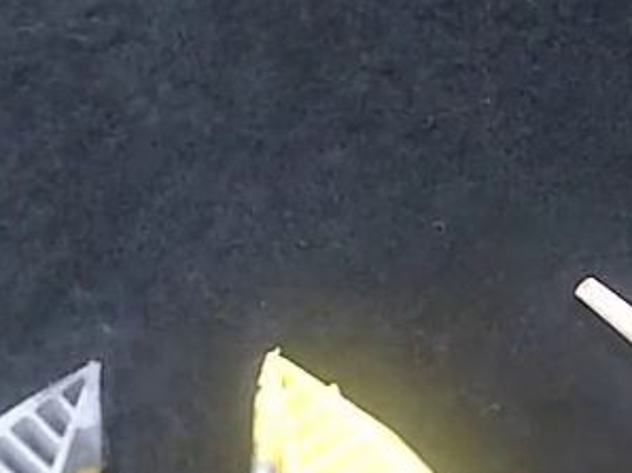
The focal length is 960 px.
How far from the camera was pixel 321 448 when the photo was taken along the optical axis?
0.392 ft

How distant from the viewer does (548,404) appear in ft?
0.592

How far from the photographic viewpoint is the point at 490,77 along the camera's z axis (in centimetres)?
19.2

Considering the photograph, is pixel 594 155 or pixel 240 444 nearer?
pixel 240 444

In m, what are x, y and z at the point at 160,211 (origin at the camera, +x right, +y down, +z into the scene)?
(-0.028, -0.005, 0.170)

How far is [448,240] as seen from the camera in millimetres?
183

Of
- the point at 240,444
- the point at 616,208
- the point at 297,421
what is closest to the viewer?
the point at 297,421

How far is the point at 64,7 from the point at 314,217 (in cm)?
6.0

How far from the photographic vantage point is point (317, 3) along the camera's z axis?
0.612 feet

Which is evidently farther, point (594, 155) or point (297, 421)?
point (594, 155)

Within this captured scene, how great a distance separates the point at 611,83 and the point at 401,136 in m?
0.045

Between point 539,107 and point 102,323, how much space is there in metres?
0.094

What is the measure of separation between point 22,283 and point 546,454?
0.098 metres

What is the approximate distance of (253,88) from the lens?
180 mm

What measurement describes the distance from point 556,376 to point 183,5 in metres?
0.097

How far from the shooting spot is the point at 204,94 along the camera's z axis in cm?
17.7

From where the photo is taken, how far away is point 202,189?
0.173 m

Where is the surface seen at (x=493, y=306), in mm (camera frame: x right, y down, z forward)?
(32, 13, 182)

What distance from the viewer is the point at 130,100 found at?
0.173 m

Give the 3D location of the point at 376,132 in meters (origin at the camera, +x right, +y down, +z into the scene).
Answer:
(0.011, -0.020, 0.184)

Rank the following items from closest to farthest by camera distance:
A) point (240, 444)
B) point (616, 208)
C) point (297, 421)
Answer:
point (297, 421) → point (240, 444) → point (616, 208)

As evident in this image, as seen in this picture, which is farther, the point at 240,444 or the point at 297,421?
the point at 240,444
